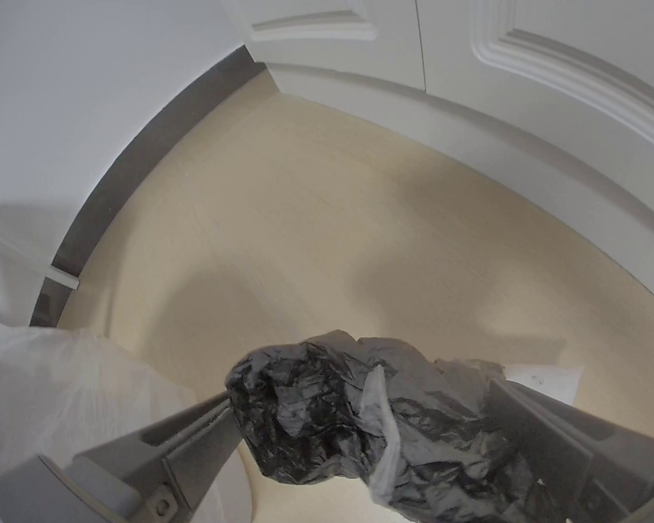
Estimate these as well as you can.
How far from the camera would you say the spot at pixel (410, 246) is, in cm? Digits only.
23.3
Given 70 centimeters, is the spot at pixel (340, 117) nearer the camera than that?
Yes.
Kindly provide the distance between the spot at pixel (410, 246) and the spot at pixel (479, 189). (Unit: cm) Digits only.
10.4
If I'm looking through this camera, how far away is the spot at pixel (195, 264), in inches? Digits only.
13.5
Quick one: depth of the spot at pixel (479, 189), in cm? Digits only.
22.6
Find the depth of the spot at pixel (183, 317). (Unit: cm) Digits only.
31.3
